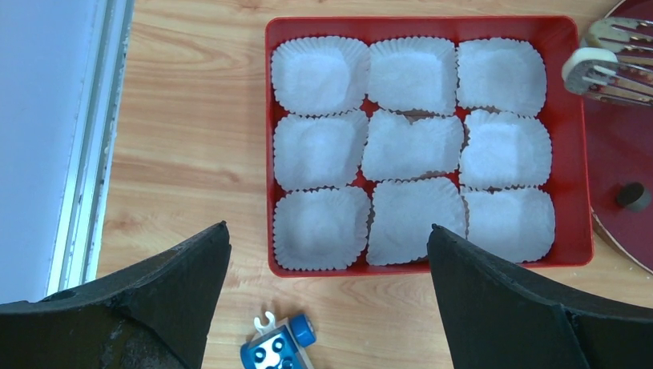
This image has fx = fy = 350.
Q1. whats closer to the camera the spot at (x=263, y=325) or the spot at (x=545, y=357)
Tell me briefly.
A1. It looks like the spot at (x=545, y=357) is nearer.

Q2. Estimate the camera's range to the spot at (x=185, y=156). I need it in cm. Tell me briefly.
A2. About 32.0 cm from the camera.

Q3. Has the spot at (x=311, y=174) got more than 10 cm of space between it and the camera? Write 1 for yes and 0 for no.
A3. 1

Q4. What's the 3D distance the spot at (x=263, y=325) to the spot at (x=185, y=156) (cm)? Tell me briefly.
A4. Around 16.7 cm, point to point.

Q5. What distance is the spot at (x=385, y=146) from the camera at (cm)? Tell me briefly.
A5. The camera is 30.3 cm from the spot at (x=385, y=146).

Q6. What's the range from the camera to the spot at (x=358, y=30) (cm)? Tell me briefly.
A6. Close to 30.1 cm.

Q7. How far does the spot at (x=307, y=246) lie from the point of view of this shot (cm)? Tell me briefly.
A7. The depth is 29.1 cm.

